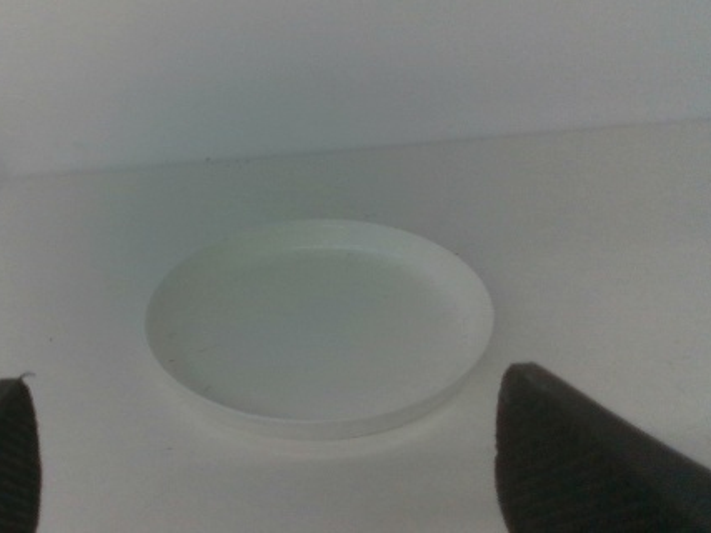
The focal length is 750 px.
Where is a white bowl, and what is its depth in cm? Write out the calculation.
Location: (318, 325)
Edges: (156, 290), (483, 353)
Size in pixels = √((483 - 156)² + (353 - 290)²) = 333 px
Physical size ≈ 18.1 cm
Distance = focal length · physical size / size in pixels = 750 · 18.1 / 333 = 40.8 cm
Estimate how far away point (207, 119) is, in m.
0.616
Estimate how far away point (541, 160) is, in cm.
57.5
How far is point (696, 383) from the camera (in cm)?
34.9
